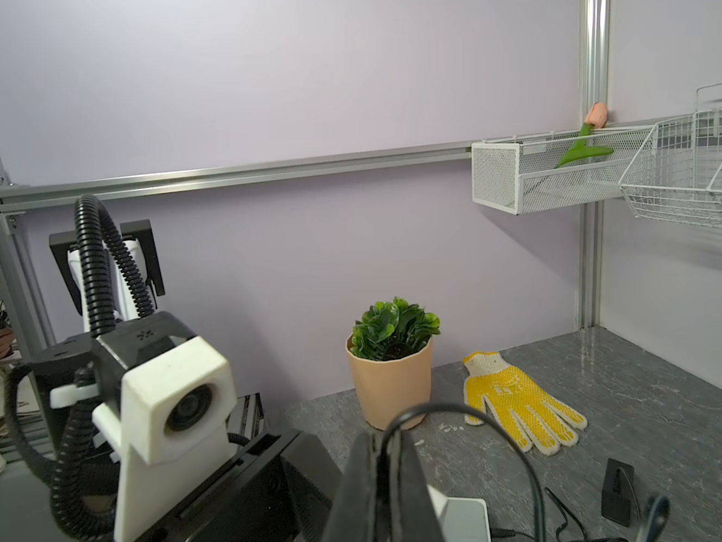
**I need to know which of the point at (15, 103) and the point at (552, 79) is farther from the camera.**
The point at (552, 79).

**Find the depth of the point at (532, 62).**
64.7 centimeters.

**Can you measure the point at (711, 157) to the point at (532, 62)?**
32.0 centimeters.

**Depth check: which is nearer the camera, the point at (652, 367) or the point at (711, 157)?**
The point at (711, 157).

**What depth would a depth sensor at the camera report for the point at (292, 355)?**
70.5 centimeters.

